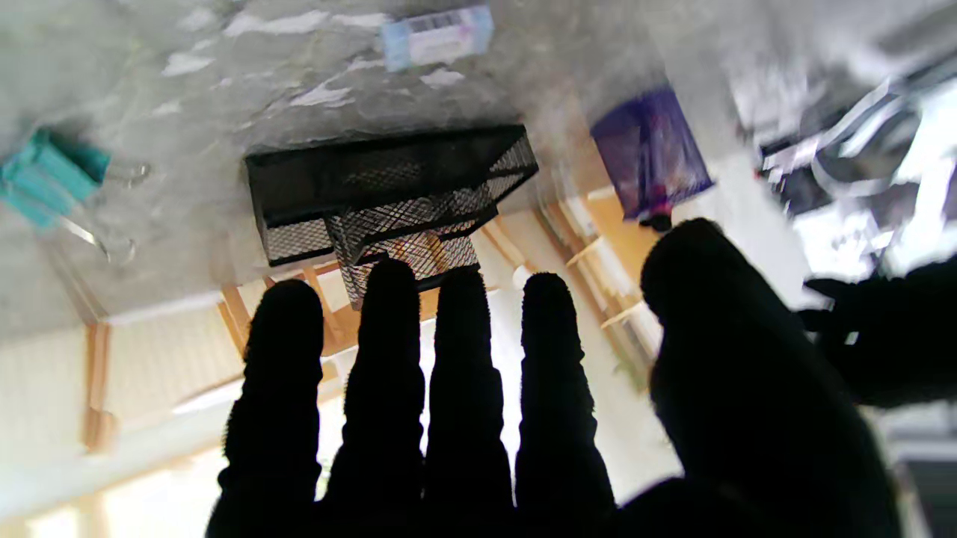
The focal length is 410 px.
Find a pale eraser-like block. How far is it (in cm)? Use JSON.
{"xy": [438, 36], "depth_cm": 19.4}
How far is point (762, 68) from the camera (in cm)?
40.2
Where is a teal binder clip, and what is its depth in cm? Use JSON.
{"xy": [44, 176], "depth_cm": 17.4}
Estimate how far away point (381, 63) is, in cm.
20.0
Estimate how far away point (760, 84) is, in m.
0.448
